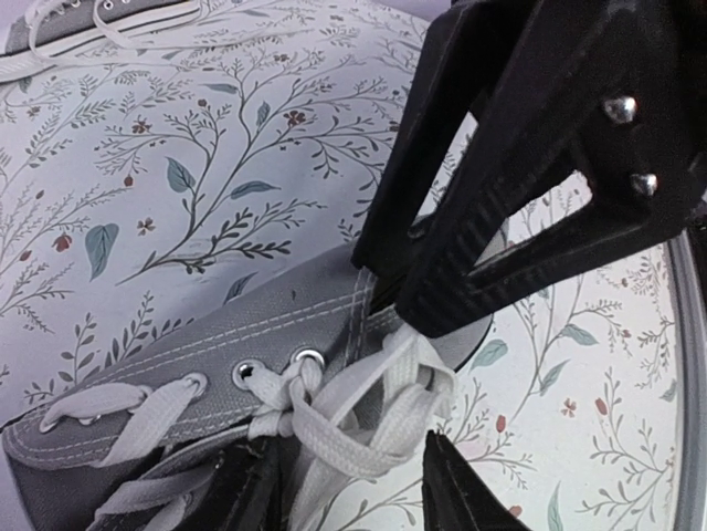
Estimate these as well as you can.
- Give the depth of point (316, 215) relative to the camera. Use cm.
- 19.9 cm
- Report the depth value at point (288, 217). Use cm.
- 19.5 cm
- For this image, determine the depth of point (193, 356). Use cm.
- 9.7 cm
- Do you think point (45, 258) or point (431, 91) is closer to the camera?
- point (431, 91)
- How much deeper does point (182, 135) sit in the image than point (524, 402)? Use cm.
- 5.4 cm
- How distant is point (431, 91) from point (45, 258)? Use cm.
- 19.5 cm
